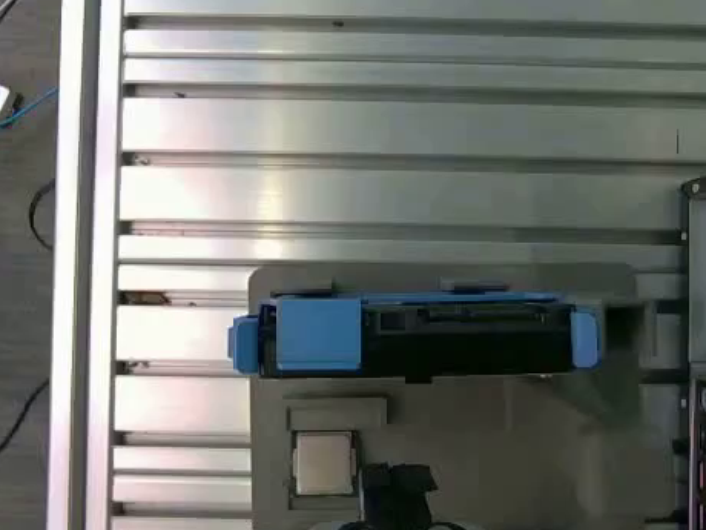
- Does the grey holder tray at 508,435 have to shift right or left so it's in the horizontal middle of the photo?
- Left
- The small square processor chip narrower than 7 cm? Answer yes or no.
- Yes
- If the gripper picked up the grey holder tray at 508,435, would it bring it closer to the camera or farther from the camera to place it at the disk?
- Closer
- is the grey holder tray at 508,435 left or right of the small square processor chip in this picture?
- Right
- Can you tell whether the small square processor chip is farther from the camera or closer to it than the disk?
- Farther
- Up or down: where is the disk in the image relative to the grey holder tray at 508,435?
- Up
- To head to the disk, should the small square processor chip move down or up in the image?
- Up
